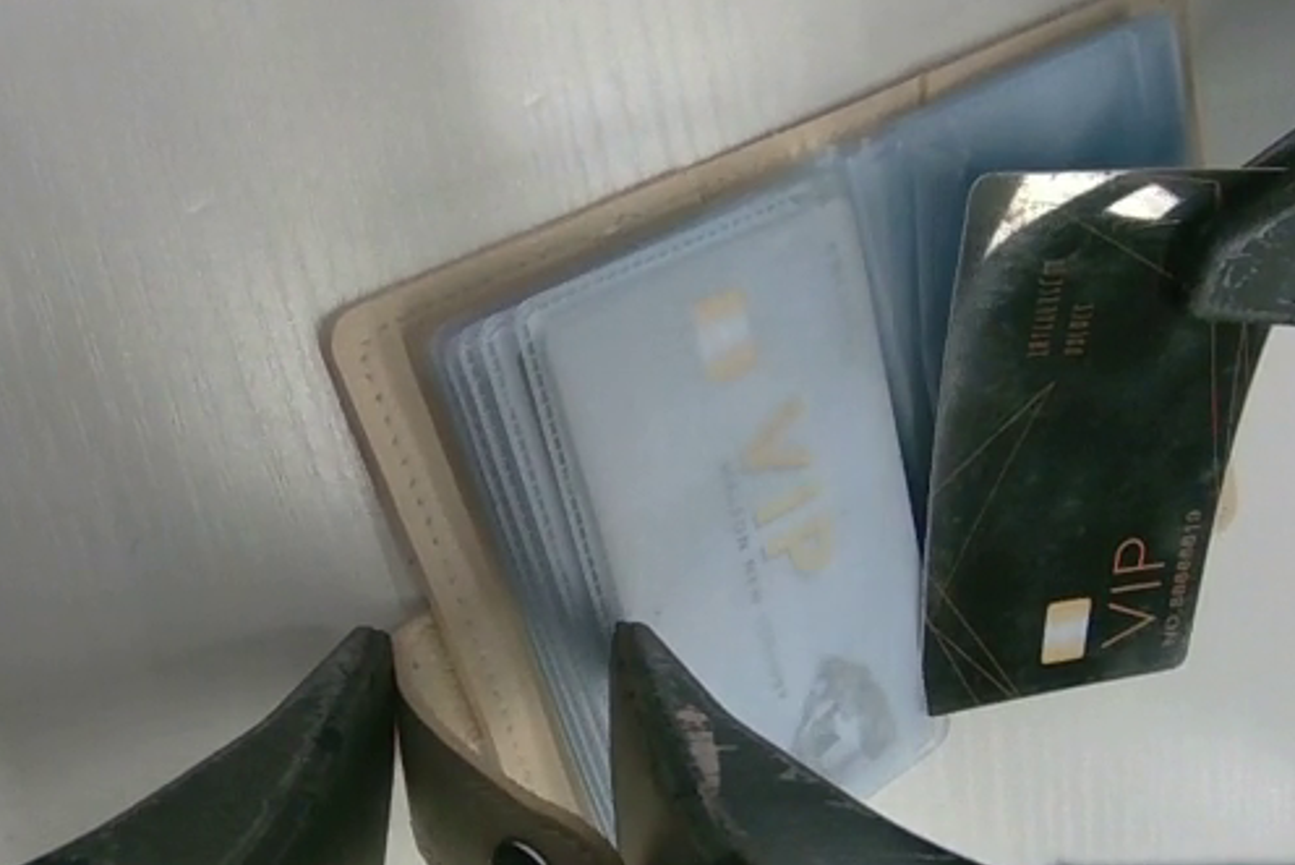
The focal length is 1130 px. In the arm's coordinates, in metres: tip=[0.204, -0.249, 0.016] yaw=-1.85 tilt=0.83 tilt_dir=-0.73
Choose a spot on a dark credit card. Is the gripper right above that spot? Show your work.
Dark credit card: pixel (1092, 377)
Where the gripper would land: (480, 640)
Error right in the image ≈ 0.093 m
Error up in the image ≈ 0.034 m
Image right, in the arm's axes = (cos(yaw), sin(yaw)) = (cos(-1.85), sin(-1.85)) = (-0.276, -0.961)
Image up, in the arm's axes = (-sin(yaw), cos(yaw)) = (0.961, -0.276)
Move = error right × image right + error up × image up = 0.093 × (-0.276, -0.961) + 0.034 × (0.961, -0.276) = (0.007, -0.099) m
New position = tip + move = (0.204, -0.249) + (0.007, -0.099) = (0.211, -0.348) m
Length of the move = √(0.007² + (-0.099)²) = 0.099 m
Lined up (within 0.02 m)? 0.099 ≥ 0.02, so no
